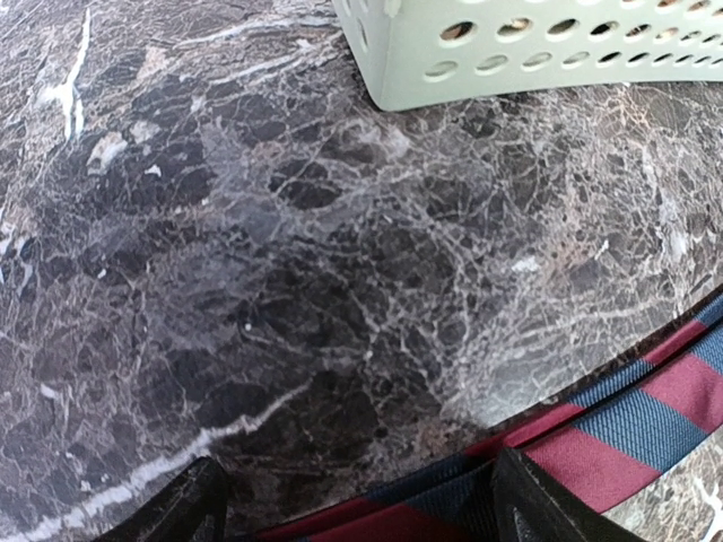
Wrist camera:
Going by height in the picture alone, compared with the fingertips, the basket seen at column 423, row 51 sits higher.
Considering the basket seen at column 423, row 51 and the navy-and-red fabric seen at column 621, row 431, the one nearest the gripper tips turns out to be the navy-and-red fabric.
